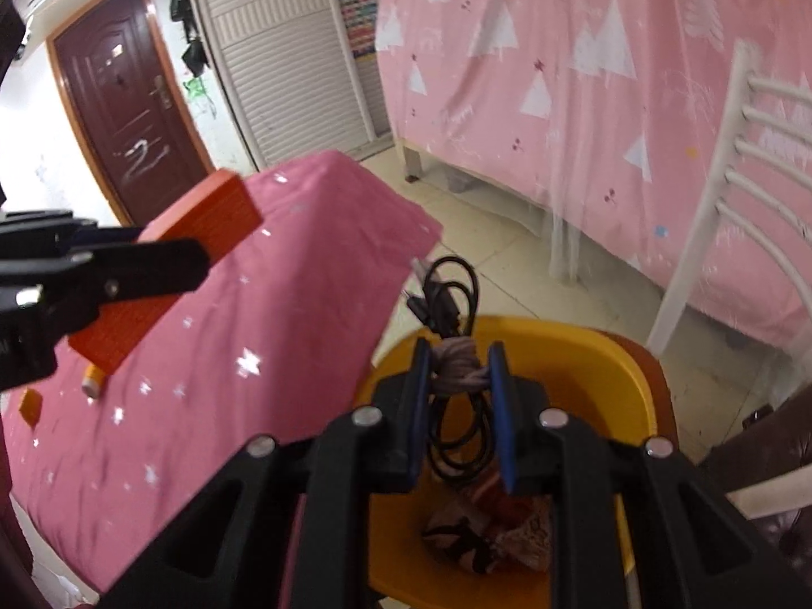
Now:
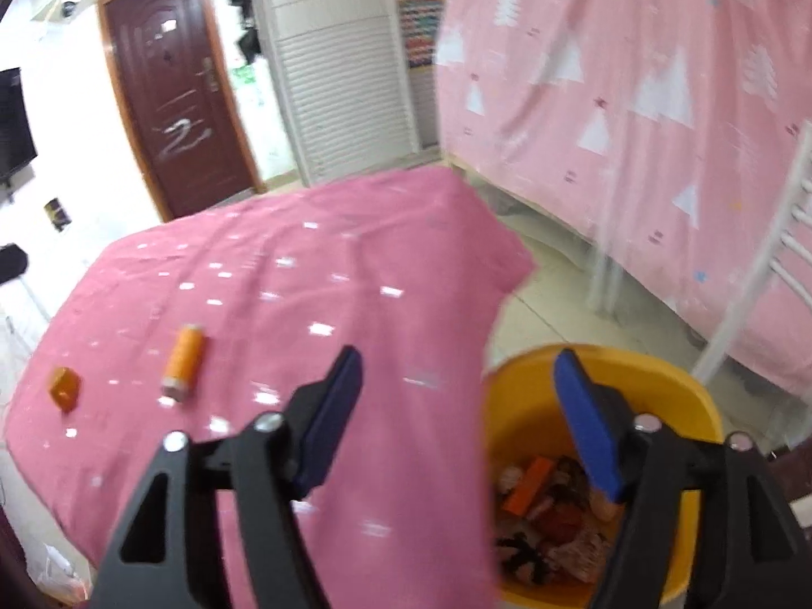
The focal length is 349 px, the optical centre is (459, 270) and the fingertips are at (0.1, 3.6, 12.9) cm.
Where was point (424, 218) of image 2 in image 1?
[291, 203]
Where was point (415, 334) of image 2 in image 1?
[250, 320]
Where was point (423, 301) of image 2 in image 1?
[266, 286]
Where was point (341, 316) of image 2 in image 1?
[203, 307]
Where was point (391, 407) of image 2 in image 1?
[220, 390]
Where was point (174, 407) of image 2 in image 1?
[93, 404]
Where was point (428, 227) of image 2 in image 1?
[291, 211]
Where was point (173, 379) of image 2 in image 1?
[88, 380]
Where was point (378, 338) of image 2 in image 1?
[224, 326]
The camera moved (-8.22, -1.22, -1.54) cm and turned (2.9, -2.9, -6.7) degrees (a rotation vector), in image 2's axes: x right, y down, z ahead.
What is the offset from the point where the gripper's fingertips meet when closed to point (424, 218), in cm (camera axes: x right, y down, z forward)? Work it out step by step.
Match in image 1: (291, 203)
Lens distortion: too large to triangulate
Depth ~ 26.6 cm
Right of the camera = (x - centre x) * depth / focal length = (424 - 459) * 26.6 / 349 = -2.7 cm
Down from the camera = (y - centre y) * depth / focal length = (218 - 270) * 26.6 / 349 = -4.0 cm
From the fingertips = (right, down, depth) - fingertips = (-2.7, -4.0, 26.6) - (0.1, 3.6, 12.9) = (-2.8, -7.6, 13.7) cm
Would closing now pinch that exact spot? no
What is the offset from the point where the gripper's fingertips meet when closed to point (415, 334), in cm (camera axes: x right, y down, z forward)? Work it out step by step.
Match in image 1: (250, 320)
Lens distortion: too large to triangulate
Depth ~ 18.1 cm
Right of the camera = (x - centre x) * depth / focal length = (415 - 459) * 18.1 / 349 = -2.3 cm
Down from the camera = (y - centre y) * depth / focal length = (334 - 270) * 18.1 / 349 = 3.3 cm
From the fingertips = (right, down, depth) - fingertips = (-2.3, 3.3, 18.1) - (0.1, 3.6, 12.9) = (-2.4, -0.3, 5.2) cm
Would closing now pinch that exact spot? no
